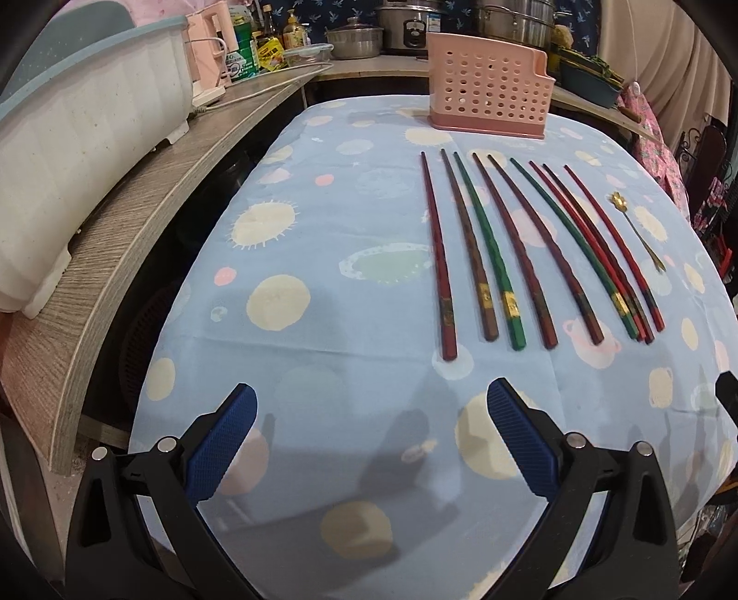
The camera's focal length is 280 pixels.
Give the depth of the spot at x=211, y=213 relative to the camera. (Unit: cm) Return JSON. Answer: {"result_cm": 48.6}
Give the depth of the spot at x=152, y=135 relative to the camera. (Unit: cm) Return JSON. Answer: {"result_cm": 21.8}
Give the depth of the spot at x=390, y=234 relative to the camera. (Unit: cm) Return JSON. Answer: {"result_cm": 21.8}
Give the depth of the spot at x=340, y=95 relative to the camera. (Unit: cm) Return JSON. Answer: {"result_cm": 59.7}
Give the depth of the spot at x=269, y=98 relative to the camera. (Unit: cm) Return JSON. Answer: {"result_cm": 31.8}
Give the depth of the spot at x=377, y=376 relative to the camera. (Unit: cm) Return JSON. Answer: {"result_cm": 15.6}
